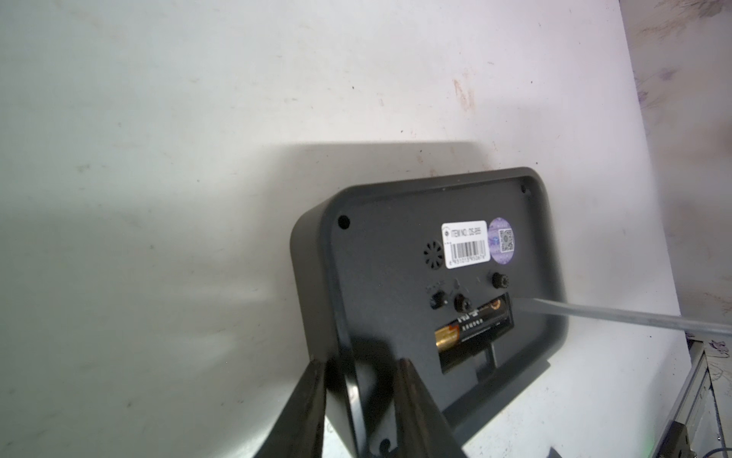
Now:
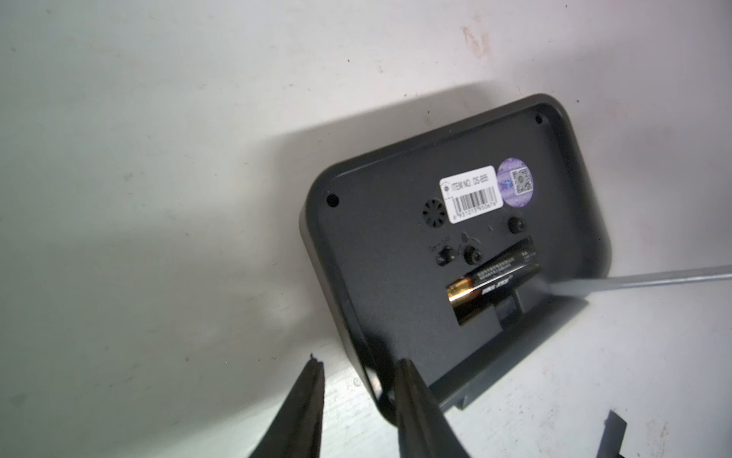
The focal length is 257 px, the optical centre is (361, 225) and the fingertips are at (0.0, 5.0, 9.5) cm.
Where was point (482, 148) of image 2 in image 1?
[479, 203]
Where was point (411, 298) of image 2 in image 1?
[405, 340]
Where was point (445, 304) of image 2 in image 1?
[432, 348]
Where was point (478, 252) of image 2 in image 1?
[467, 301]
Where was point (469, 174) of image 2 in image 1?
[466, 224]
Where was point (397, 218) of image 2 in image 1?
[400, 252]
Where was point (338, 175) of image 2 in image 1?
[353, 198]
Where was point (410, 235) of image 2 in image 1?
[410, 272]
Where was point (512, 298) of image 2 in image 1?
[488, 351]
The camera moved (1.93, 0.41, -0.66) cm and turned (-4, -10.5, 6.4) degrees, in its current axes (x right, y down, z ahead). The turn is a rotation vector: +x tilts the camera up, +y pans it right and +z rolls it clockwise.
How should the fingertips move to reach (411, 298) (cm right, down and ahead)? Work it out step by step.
Match in image 1: (405, 340)
Lens distortion: small
With the camera's turn undone = (405, 340) rotated by (4, 10.5, -6.4) degrees = (466, 316)
Parallax in x = 466 - 411 = 55 px
Pixels from centre = 466 - 361 = 105 px
Depth = (focal length * move right - pixels from centre * move ahead) / parallax = (257 * 1.93 - 105 * (-0.66)) / 55 = (496.01 - (-69.3)) / 55 = 565.31 / 55 = 10.3 cm
Right of the camera ≈ 2.0 cm
Down from the camera ≈ 2.7 cm
From the fingertips = (right, down, depth) - fingertips = (2.0, 2.7, 10.3) - (0.0, 5.0, 9.5) = (2.0, -2.3, 0.8) cm
Between the fingers? no
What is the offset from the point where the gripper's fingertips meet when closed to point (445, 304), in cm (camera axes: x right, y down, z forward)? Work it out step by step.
Match in image 1: (432, 348)
Lens distortion: small
With the camera's turn undone = (432, 348) rotated by (4, 10.5, -6.4) degrees = (496, 323)
Parallax in x = 496 - 445 = 51 px
Pixels from centre = 496 - 361 = 135 px
Depth = (focal length * move right - pixels from centre * move ahead) / parallax = (257 * 1.93 - 135 * (-0.66)) / 51 = (496.01 - (-89.1)) / 51 = 585.11 / 51 = 11.5 cm
Right of the camera ≈ 3.8 cm
Down from the camera ≈ 3.3 cm
From the fingertips = (right, down, depth) - fingertips = (3.8, 3.3, 11.5) - (0.0, 5.0, 9.5) = (3.8, -1.7, 2.0) cm
Between the fingers? no
